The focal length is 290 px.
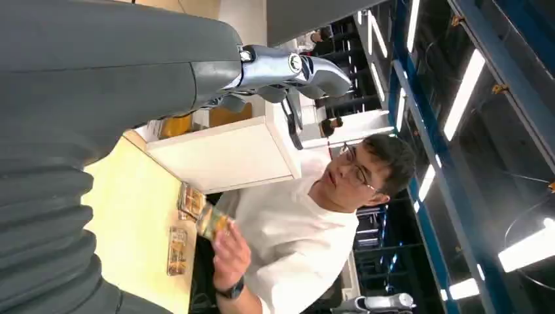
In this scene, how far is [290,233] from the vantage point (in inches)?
28.73

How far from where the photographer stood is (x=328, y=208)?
0.748 m

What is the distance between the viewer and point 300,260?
2.187 ft

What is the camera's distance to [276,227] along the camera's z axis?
29.32 inches

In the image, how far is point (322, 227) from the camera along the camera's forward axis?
725 millimetres

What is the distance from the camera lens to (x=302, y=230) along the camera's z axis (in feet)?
2.386
